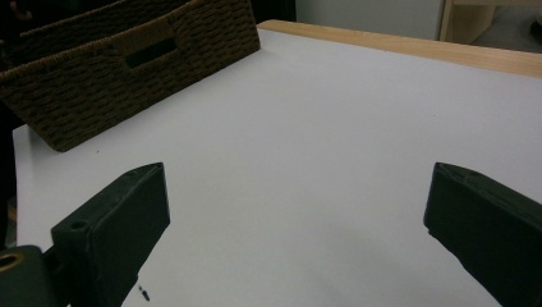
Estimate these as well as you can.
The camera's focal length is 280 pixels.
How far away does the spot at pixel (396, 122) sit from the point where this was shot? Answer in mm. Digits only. 282
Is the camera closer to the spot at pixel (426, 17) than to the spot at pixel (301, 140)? no
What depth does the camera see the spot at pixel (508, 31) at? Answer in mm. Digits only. 1443
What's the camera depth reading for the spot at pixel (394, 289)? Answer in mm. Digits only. 168
